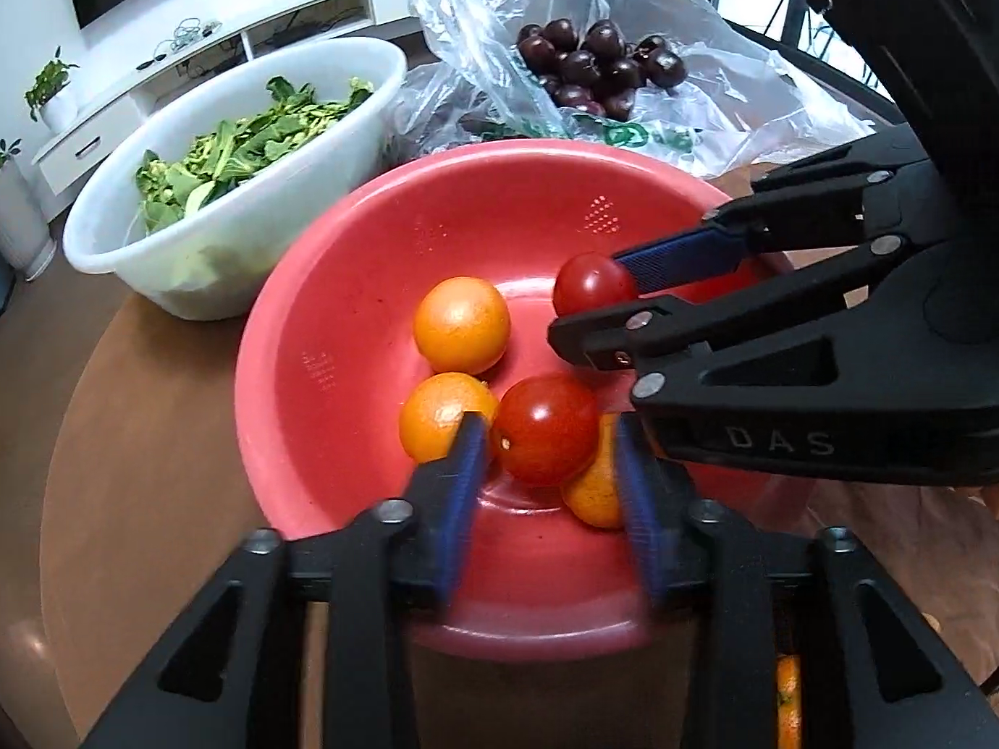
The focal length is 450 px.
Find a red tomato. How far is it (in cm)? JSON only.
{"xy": [544, 431], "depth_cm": 11.1}
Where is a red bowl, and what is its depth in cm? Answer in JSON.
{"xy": [331, 362], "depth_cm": 14.9}
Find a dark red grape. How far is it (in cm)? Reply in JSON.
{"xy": [560, 33], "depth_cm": 28.2}
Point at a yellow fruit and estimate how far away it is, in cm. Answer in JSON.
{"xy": [431, 412], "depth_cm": 13.8}
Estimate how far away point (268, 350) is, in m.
0.124
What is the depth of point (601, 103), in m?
0.270
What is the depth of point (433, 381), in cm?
14.6
